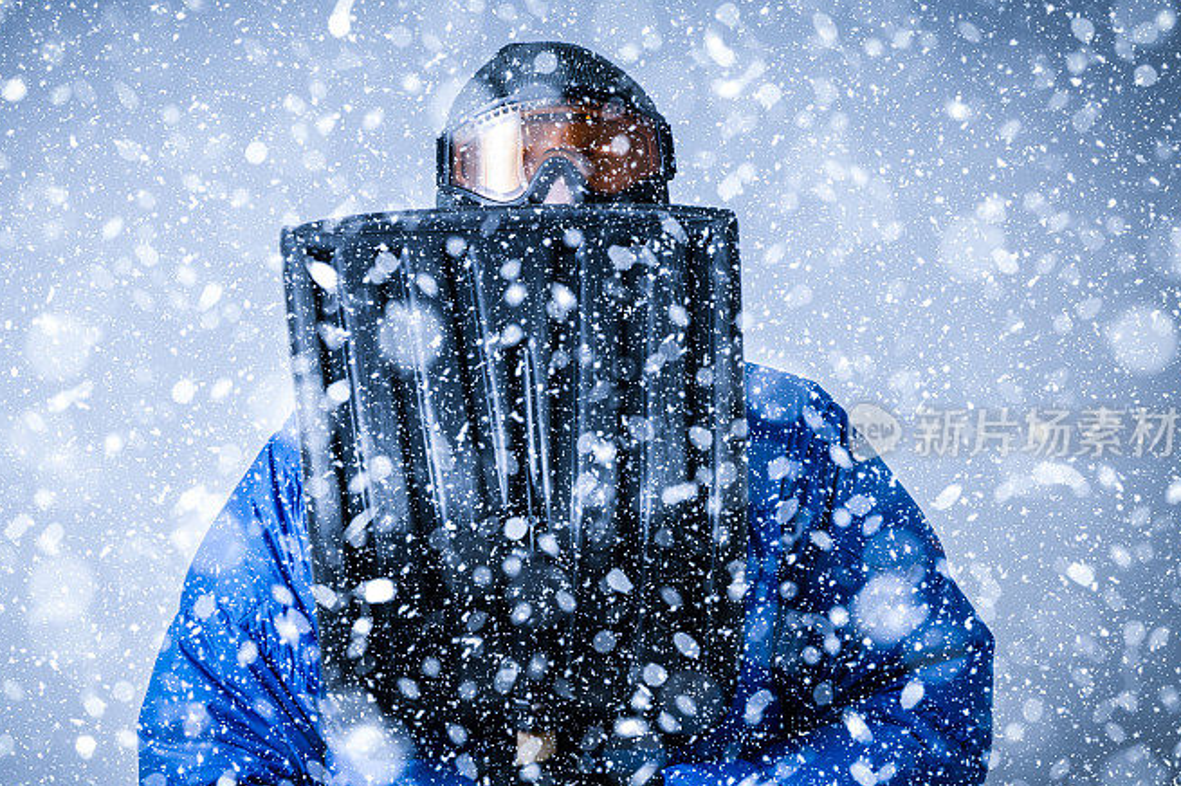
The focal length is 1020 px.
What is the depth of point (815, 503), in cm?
84.5
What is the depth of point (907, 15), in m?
1.19
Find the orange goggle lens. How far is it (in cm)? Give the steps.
Pixel: (549, 136)
Opposite edges: (451, 154), (657, 143)
Span in pixels = √((657 − 451)² + (154 − 143)²) = 206 px
Real span ≈ 18.6 cm
Depth = focal length × real span / span in pixels = 1020 × 18.6 / 206 = 92.1 cm
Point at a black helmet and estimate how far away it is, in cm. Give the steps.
Pixel: (552, 132)
Opposite edges: (442, 132), (671, 132)
Span in pixels = 671 − 442 = 229 px
Real span ≈ 20.8 cm
Depth = focal length × real span / span in pixels = 1020 × 20.8 / 229 = 92.6 cm
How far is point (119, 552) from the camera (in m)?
1.22
